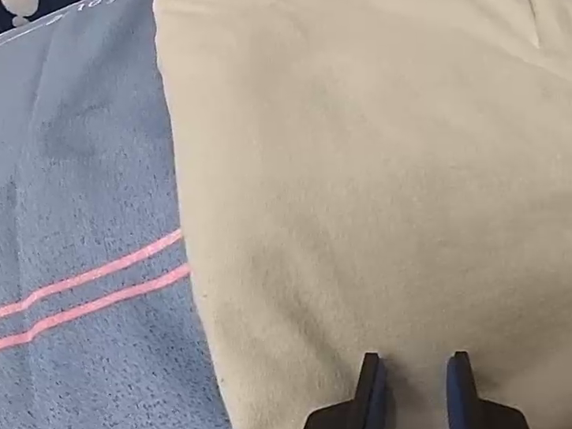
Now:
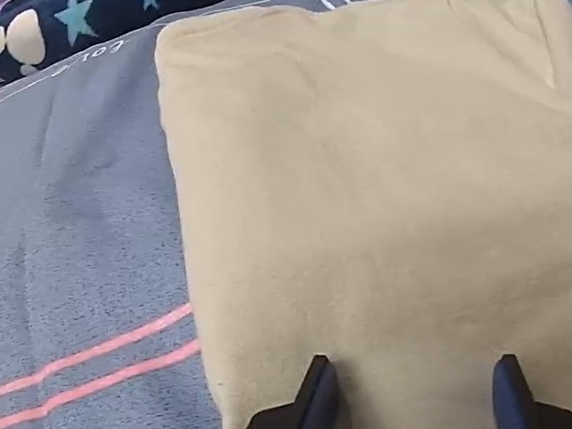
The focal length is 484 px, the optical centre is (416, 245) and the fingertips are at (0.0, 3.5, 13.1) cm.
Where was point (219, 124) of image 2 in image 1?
[213, 68]
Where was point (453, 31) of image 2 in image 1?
out of view
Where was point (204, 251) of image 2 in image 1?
[198, 176]
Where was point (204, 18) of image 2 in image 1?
out of view
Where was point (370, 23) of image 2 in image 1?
out of view
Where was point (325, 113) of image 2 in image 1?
[316, 60]
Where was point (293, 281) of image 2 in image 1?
[283, 205]
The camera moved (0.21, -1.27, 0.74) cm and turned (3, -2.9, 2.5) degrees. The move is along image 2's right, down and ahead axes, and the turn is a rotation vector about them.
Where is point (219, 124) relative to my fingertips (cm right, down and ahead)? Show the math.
Match in image 1: (213, 68)
Lens distortion: too large to triangulate
Estimated depth ≈ 17.2 cm
Right of the camera ≈ -7.6 cm
Down from the camera ≈ -4.6 cm
Offset = (right, down, depth) - fingertips = (-7.6, -4.6, 17.2) - (0.0, 3.5, 13.1) = (-7.6, -8.1, 4.1) cm
Between the fingers? no
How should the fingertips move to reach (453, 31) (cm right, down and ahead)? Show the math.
Match in image 1: out of view, so can't triangulate
Estimated depth ≈ 24.2 cm
Right of the camera ≈ 2.0 cm
Down from the camera ≈ -11.5 cm
Offset = (right, down, depth) - fingertips = (2.0, -11.5, 24.2) - (0.0, 3.5, 13.1) = (2.0, -15.0, 11.1) cm
Between the fingers? no
